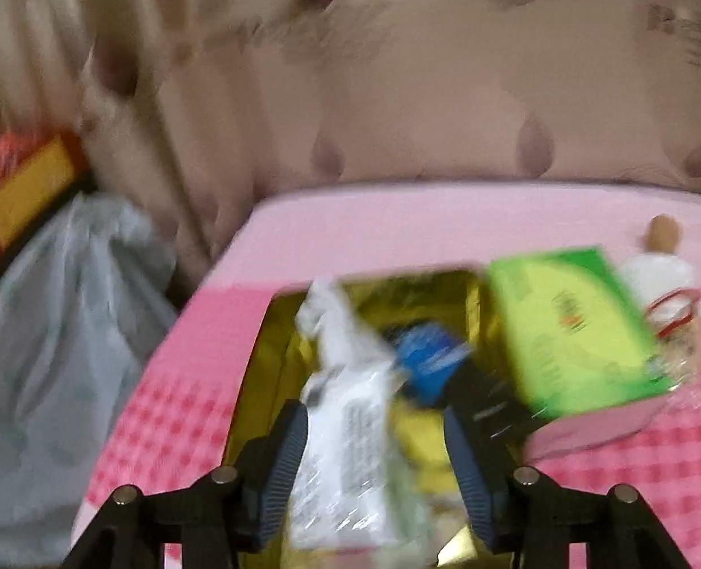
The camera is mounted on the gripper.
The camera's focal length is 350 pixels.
> Check if the surface at <298, 283> is closer to camera than the surface at <297, 530>. True or false?
False
> Does the camera see the surface at <355, 472> from a shorter distance than the surface at <319, 120>? True or false?
True
> How far is the surface at <298, 283> to the surface at <297, 530>?
26 cm
> Estimate the true distance between the surface at <319, 120> and the surface at <307, 82>.
6 cm
> So how far is the surface at <196, 80> from the surface at <355, 472>?
52 cm
> Camera-to-surface at <196, 80> range?
41 cm
> i need the depth for the surface at <604, 136>
34 cm
